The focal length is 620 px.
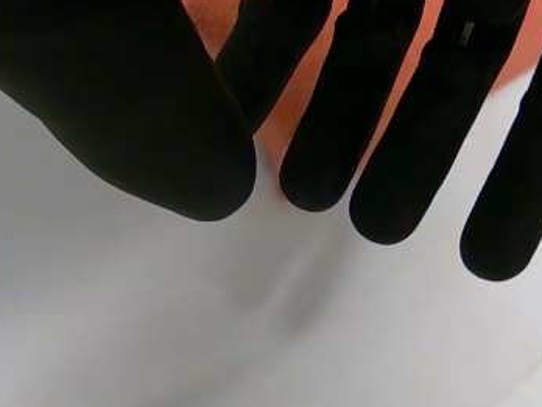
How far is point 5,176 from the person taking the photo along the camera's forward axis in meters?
0.19

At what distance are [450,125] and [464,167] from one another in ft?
0.46

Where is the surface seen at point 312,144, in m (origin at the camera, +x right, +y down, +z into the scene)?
(0.009, -0.013, 0.136)

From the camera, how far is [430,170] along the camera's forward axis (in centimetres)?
12.8

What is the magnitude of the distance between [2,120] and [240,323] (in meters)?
0.10

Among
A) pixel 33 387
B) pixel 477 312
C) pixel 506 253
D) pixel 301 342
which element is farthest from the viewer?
pixel 477 312

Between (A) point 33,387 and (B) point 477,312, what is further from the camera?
(B) point 477,312

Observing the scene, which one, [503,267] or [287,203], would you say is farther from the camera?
[287,203]

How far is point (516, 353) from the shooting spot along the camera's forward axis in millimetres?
260

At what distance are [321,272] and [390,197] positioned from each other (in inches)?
3.95

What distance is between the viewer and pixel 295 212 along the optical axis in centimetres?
22.3

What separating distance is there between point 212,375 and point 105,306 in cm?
4.2

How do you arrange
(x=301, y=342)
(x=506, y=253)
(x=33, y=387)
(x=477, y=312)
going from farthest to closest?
(x=477, y=312)
(x=301, y=342)
(x=33, y=387)
(x=506, y=253)

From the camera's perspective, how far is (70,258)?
0.19m

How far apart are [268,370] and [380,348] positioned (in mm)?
48

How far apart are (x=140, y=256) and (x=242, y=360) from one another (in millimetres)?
49

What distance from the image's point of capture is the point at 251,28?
0.14 metres

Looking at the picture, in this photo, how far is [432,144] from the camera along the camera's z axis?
0.13m

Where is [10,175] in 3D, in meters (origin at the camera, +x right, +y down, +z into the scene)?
(-0.077, -0.008, 0.187)

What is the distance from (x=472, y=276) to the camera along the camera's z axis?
0.836 ft

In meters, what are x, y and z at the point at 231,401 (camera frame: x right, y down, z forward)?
(-0.013, 0.067, 0.203)

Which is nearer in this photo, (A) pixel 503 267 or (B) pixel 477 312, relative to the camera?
(A) pixel 503 267

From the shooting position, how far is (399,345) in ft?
0.77
